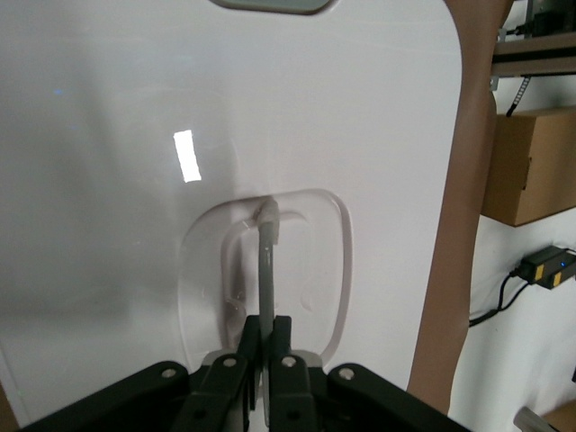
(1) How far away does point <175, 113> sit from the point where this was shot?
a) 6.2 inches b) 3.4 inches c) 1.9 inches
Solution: a
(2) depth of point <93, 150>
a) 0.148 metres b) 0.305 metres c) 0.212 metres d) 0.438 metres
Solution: a
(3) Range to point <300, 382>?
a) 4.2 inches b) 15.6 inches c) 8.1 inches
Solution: a
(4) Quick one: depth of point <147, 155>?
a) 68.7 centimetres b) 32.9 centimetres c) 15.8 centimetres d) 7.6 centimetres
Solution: c
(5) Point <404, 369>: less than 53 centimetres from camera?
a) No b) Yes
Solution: b
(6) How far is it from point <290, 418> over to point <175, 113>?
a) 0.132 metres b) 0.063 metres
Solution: a
